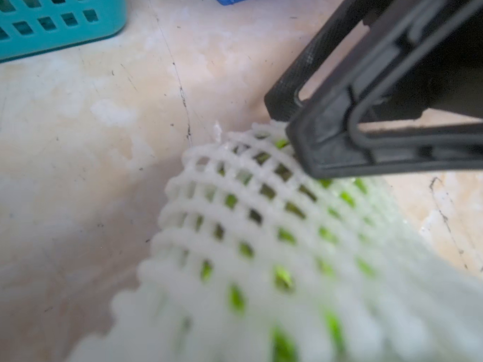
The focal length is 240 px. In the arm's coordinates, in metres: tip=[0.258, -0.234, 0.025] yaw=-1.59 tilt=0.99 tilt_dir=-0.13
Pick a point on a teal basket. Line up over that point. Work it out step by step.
Teal basket: pixel (7, 10)
Spot straight below the gripper: (270, 310)
Offset right in the image ~ -0.134 m
Offset up in the image ~ 0.117 m
Image right, in the arm's axes = (cos(yaw), sin(yaw)) = (cos(-1.59), sin(-1.59)) = (-0.019, -1.000)
Image up, in the arm's axes = (-sin(yaw), cos(yaw)) = (1.000, -0.019)
Move = offset right * image right + offset up * image up = -0.134 * (-0.019, -1.000) + 0.117 * (1.000, -0.019) = (0.120, 0.132) m
Goal = tip + move = (0.258, -0.234) + (0.120, 0.132) = (0.378, -0.102) m
Length of the move = sqrt(0.120**2 + 0.132**2) = 0.178 m
Already lined up (within 0.02 m)? 0.178 >= 0.02, so no
